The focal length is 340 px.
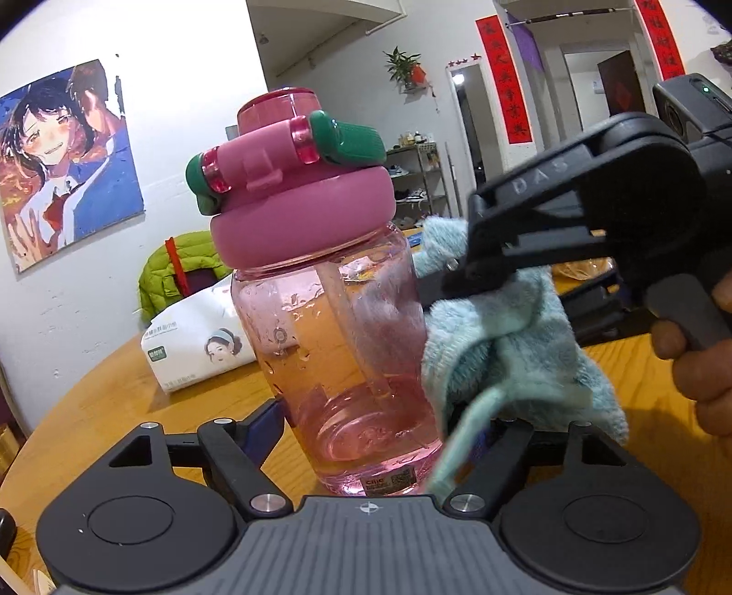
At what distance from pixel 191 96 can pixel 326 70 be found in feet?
9.361

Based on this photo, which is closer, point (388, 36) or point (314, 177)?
point (314, 177)

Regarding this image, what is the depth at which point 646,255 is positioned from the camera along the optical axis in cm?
10.1

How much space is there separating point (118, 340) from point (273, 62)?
4223 millimetres

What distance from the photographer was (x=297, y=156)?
0.292ft

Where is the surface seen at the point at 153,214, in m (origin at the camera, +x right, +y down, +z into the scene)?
(-1.209, -0.616, 1.564)

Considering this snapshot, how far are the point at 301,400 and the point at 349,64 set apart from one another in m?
4.594

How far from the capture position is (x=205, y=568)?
41 millimetres

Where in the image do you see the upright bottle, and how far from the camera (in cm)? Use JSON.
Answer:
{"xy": [334, 348], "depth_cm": 11.5}

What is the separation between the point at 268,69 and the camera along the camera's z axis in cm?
370.5

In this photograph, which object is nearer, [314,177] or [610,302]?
[314,177]

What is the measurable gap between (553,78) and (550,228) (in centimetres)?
431.7

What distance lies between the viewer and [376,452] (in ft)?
0.439

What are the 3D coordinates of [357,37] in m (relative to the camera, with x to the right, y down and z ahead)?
(-0.144, -3.505, 3.065)

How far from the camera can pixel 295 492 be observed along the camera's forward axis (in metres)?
0.206

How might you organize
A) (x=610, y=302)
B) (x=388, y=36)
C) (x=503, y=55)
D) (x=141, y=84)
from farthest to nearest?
(x=388, y=36), (x=503, y=55), (x=141, y=84), (x=610, y=302)

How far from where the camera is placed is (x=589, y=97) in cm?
262.1

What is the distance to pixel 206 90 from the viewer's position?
1603mm
